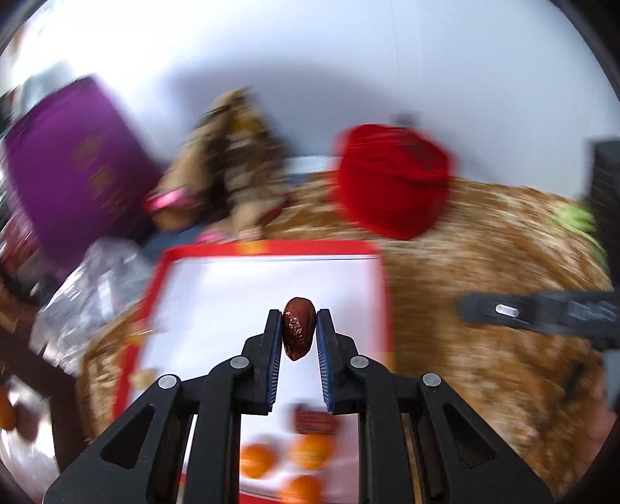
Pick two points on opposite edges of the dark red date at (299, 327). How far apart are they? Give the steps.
Physical span ~ 3.3 cm
Opposite edges: (299, 297), (299, 359)
Span in the image = 359 - 297 = 62 px
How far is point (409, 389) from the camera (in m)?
0.066
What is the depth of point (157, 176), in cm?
34.4
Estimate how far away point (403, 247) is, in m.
0.260
